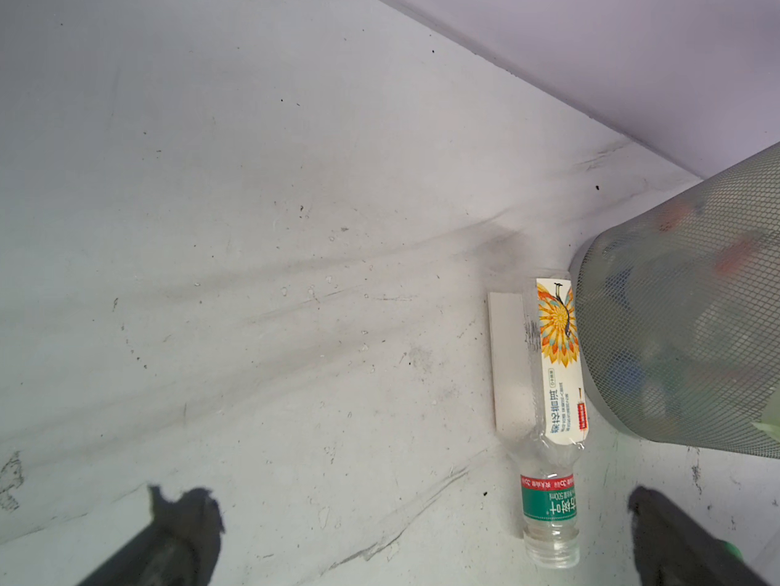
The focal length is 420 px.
[request] Under 37 centimetres from my fingertips to the sunflower-labelled bottle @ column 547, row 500? (yes/no)
[reply] Yes.
[request] gripper to the sunflower label @ column 564, row 397: go left or go right?
[reply] Right.
[request] If the hand keeps moving straight where it points, how far until the fingertips are level with the sunflower label @ column 564, row 397, in cm? No need to be exact. Spell it out.
[reply] Seventeen centimetres.
